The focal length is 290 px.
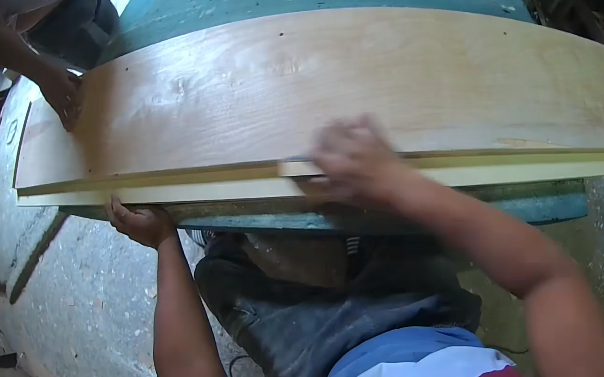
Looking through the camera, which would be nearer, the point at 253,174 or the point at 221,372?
the point at 221,372

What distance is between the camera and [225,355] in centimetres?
106.7

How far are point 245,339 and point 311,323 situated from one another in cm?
14.9

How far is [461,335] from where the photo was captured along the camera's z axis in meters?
0.400

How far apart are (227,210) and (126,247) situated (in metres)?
1.128

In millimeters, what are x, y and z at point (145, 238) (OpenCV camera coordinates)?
(-298, 94, 482)

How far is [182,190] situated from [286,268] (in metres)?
0.699

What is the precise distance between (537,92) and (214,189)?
60.2cm

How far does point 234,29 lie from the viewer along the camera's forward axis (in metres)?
0.487

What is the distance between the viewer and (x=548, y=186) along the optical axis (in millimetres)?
385

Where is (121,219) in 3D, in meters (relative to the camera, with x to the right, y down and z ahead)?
(-0.344, 0.059, 0.463)

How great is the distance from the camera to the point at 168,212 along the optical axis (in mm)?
485

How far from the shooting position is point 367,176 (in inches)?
13.95

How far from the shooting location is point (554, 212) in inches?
14.71

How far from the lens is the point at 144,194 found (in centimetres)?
47.1

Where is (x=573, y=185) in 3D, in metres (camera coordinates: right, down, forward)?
(0.524, -0.002, 0.374)

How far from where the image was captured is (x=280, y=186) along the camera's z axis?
42.3 centimetres

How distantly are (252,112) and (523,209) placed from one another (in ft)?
1.592

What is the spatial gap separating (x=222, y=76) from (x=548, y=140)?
598 millimetres
